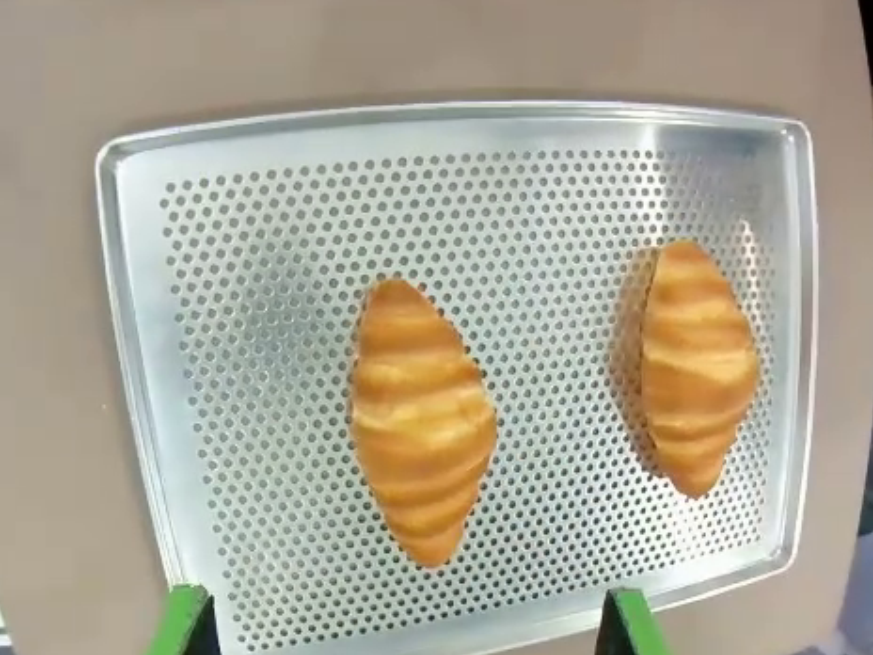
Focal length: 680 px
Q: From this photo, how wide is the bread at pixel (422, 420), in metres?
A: 0.068
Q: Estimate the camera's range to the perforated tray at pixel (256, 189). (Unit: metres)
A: 0.310
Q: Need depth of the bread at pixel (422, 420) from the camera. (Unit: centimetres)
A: 30.6
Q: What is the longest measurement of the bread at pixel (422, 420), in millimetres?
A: 139
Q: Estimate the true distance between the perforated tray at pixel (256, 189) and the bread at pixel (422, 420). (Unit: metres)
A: 0.136
